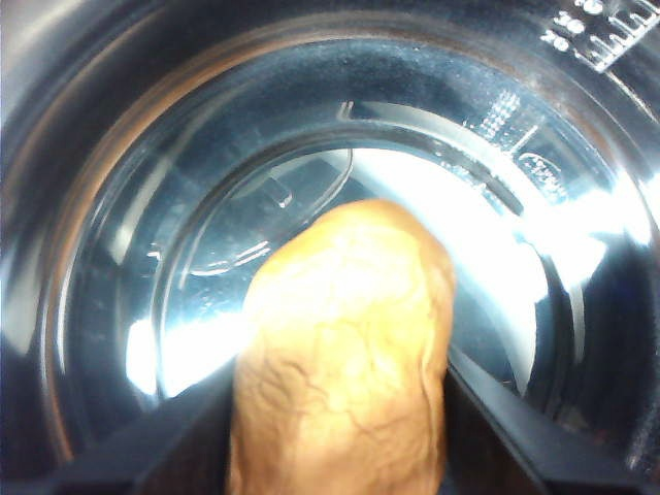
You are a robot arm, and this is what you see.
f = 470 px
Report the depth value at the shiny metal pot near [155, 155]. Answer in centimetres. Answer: 15.2
